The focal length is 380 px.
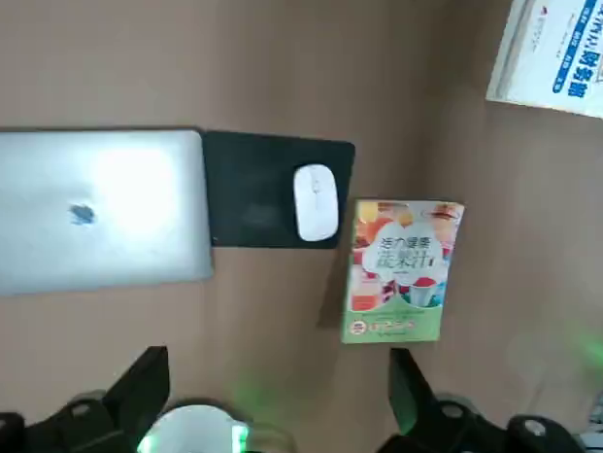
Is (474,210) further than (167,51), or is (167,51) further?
(474,210)

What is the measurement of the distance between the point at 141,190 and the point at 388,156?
0.341 meters

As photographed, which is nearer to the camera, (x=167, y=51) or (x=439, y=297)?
(x=167, y=51)

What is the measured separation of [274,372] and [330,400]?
0.137 m

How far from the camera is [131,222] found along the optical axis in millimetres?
491

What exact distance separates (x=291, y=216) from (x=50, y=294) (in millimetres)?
353

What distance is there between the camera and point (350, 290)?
593 millimetres

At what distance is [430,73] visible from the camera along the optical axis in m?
0.510

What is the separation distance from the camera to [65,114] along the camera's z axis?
44.0 centimetres

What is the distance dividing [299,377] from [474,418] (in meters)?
0.620

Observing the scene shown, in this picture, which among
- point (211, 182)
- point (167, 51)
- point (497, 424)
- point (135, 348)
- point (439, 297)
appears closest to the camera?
point (167, 51)

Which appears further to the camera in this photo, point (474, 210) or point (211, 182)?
point (474, 210)

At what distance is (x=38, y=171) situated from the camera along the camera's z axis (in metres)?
0.446

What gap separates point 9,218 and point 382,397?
0.680 m

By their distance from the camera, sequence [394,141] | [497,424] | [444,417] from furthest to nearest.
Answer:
[497,424] > [394,141] > [444,417]

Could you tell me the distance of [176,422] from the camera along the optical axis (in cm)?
60.8

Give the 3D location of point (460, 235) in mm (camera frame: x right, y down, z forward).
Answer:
(266, 15, 626)

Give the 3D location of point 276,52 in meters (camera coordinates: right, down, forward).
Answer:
(-0.031, -0.213, 0.461)

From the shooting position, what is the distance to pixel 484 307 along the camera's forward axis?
699 mm

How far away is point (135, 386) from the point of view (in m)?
0.112

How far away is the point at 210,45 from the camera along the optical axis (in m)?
0.444

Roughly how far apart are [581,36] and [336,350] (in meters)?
0.580

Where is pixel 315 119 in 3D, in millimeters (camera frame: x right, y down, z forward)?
(18, -142, 502)
